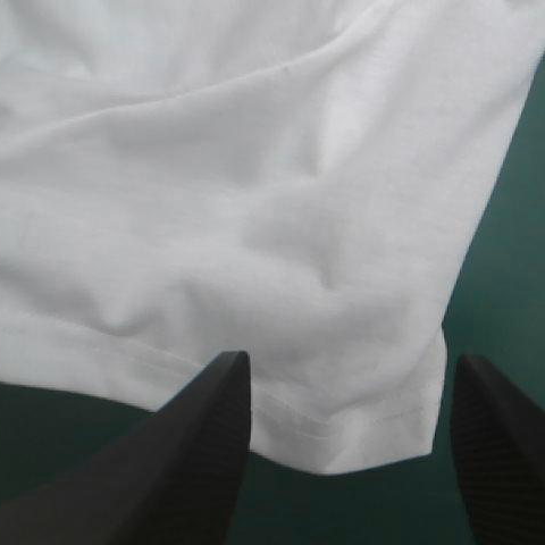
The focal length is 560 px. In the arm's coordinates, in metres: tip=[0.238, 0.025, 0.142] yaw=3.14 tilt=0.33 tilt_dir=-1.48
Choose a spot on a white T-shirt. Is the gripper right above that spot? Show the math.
White T-shirt: at (259, 176)
Going straight down, the gripper lands at: (354, 338)
Gap right in the image ≈ -0.033 m
Gap up in the image ≈ 0.052 m
Image right, in the arm's axes = (cos(yaw), sin(yaw)) = (cos(3.14), sin(3.14)) = (-1.000, 0.002)
Image up, in the arm's axes = (-sin(yaw), cos(yaw)) = (-0.002, -1.000)
Move = gap right * image right + gap up * image up = -0.033 * (-1.000, 0.002) + 0.052 * (-0.002, -1.000) = (0.033, -0.052) m
Goal = tip + move = (0.238, 0.025) + (0.033, -0.052) = (0.271, -0.027) m
Length of the move = sqrt(0.033^2 + (-0.052)^2) = 0.062 m
Lined up (within 0.02 m)? 0.062 >= 0.02, so no
